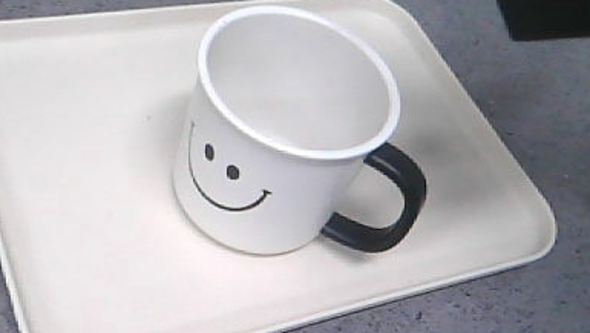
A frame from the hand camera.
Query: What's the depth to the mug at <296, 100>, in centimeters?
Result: Around 38.5 cm.
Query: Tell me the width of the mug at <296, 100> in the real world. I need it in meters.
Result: It's about 0.092 m across.
